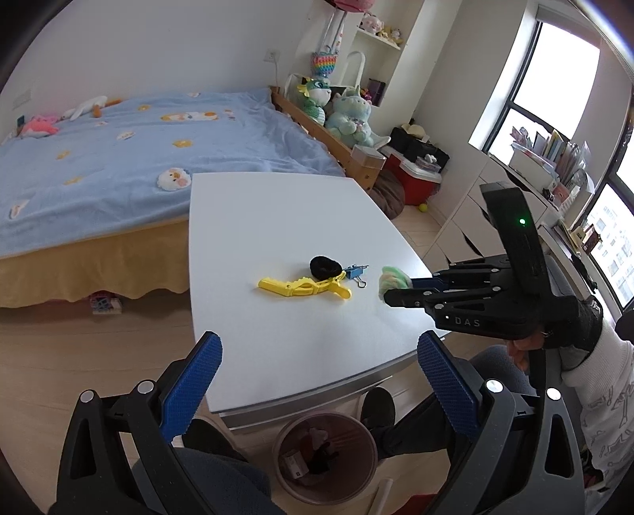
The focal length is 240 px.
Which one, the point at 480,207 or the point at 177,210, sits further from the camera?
the point at 480,207

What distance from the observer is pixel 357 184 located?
0.520 metres

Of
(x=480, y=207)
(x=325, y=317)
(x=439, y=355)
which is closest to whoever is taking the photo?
(x=439, y=355)

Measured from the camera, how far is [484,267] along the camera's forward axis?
0.201 m

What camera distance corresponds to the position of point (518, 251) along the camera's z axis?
0.122 metres

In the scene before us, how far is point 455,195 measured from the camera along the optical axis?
1.493m

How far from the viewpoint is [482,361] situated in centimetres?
28.9

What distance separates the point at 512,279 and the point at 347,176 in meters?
0.501

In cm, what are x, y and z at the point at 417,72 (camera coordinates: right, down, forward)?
(67.8, -136.9, 119.2)

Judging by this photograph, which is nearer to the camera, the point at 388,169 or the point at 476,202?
the point at 476,202

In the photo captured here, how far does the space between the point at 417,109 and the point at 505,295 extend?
2.029m

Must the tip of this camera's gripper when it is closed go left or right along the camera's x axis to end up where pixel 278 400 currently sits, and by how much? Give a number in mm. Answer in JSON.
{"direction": "left", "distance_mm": 37}

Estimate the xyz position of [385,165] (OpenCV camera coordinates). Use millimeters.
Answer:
(472, -742, 1601)

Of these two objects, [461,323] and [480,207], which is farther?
[480,207]

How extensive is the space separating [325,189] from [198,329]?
34.8 centimetres

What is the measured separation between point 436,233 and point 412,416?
55.61 inches

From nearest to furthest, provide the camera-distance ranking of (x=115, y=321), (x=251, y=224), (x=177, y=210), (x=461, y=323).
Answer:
(x=461, y=323)
(x=251, y=224)
(x=177, y=210)
(x=115, y=321)

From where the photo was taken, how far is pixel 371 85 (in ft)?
4.301

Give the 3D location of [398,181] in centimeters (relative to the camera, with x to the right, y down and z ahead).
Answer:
(52.7, -58.8, 151.9)

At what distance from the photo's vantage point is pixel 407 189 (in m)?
1.522

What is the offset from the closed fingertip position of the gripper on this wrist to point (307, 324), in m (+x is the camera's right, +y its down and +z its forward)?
(-0.012, 0.023, 0.117)

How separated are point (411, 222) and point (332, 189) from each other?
1208 mm

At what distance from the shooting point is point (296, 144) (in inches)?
27.27

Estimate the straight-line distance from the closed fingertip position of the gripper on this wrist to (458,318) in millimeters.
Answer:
103

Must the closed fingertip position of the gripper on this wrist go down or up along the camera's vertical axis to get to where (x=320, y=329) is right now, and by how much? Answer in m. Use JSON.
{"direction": "down", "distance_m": 0.028}

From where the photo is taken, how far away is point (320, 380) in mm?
209

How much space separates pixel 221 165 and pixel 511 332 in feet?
1.947
